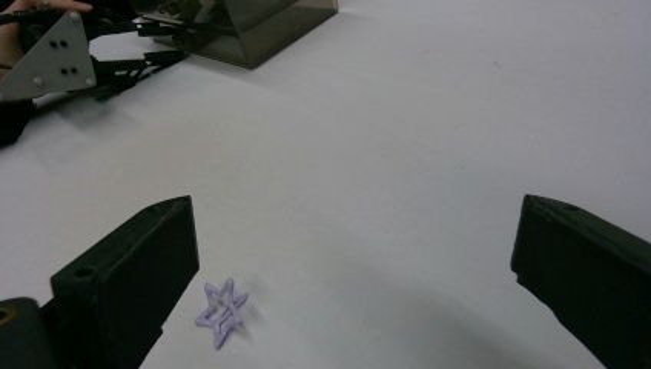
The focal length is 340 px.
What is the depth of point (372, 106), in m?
0.240
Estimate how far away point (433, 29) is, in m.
0.300
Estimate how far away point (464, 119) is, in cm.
20.9
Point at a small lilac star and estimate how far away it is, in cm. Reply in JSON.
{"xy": [226, 319], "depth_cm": 15.1}
